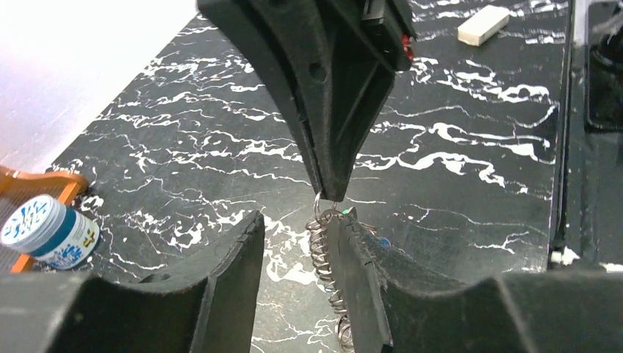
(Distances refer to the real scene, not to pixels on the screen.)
What's the distance between pixel column 546, row 110 and pixel column 219, row 117?
15.7 in.
Estimate depth: pixel column 241, row 255.
3.8 in.
From this vantage point, how far off is pixel column 339, row 183?
7.0 in.
Quick one: pixel column 219, row 117 or pixel column 546, row 110, which is farther out from the camera?
Pixel column 219, row 117.
By what amount is pixel column 21, row 173 deeper than pixel column 505, row 263?
8.5 in.
Quick one: depth of pixel column 28, row 232?
13.1 in.
